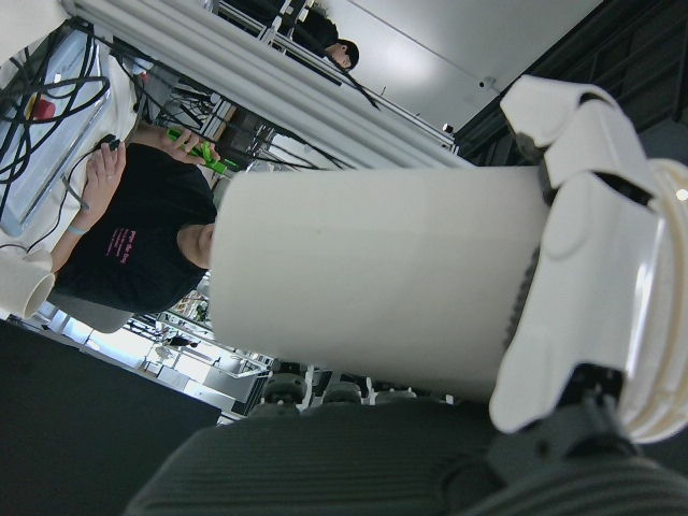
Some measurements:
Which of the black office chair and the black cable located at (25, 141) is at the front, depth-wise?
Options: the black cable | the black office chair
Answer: the black cable
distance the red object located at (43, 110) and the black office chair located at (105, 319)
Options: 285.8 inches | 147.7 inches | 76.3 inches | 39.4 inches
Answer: 39.4 inches
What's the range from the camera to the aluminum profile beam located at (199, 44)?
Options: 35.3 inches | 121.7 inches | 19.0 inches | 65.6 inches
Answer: 19.0 inches
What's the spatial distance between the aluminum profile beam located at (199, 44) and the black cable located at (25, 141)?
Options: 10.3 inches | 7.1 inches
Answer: 10.3 inches
